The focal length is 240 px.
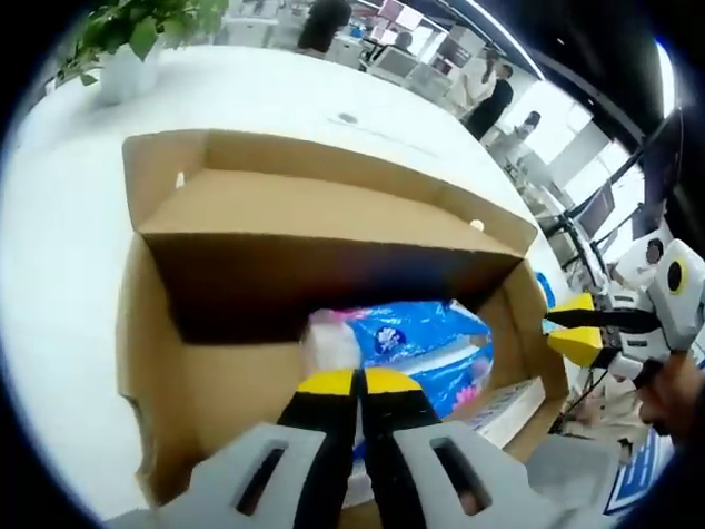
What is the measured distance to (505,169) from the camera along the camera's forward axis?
368.6 centimetres

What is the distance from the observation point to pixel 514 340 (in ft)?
0.620

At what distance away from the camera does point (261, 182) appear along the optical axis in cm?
17.0

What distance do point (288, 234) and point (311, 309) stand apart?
7.0 cm

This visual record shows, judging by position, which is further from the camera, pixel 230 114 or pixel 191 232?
pixel 230 114

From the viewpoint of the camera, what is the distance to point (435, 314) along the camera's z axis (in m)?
0.157

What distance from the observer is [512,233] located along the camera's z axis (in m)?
0.212

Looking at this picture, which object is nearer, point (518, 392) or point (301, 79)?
point (518, 392)

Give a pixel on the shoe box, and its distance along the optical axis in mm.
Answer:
(228, 378), 125 mm

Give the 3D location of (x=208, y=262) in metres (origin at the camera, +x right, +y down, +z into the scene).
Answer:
(-0.065, -0.001, 0.091)

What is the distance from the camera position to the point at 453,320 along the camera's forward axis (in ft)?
0.523

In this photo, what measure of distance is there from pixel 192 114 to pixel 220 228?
31.7 centimetres

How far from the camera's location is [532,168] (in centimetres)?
317.1

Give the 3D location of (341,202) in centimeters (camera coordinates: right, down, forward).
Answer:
(-0.8, -4.5, 16.7)

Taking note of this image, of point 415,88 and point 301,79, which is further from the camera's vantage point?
point 415,88

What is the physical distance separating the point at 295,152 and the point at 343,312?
0.541ft

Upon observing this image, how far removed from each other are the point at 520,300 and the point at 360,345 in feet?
0.576

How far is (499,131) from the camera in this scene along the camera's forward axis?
3.286 meters
